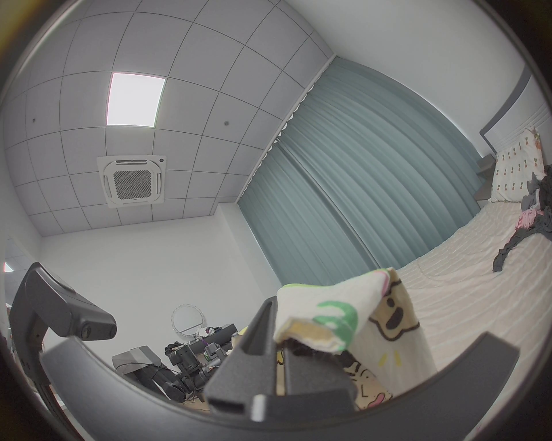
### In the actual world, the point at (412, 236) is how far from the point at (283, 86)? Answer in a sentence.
distance from the point at (412, 236) to the point at (283, 86) is roughly 2.46 m

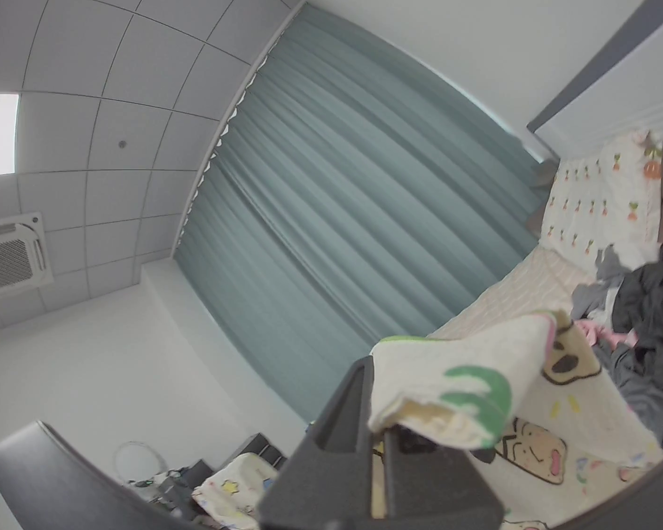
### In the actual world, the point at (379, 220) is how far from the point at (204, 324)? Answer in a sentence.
distance from the point at (379, 220) to the point at (204, 324) is roughly 2.47 m

